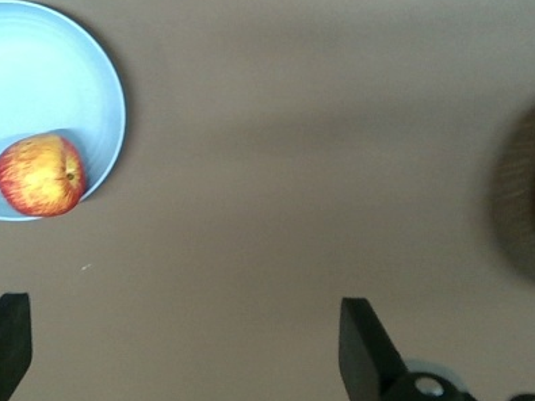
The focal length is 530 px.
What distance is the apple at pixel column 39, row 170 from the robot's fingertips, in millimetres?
311 millimetres

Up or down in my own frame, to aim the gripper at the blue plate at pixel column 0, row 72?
up

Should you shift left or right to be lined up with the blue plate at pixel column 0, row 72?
left

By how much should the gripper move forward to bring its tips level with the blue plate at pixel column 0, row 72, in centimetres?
31.7 centimetres

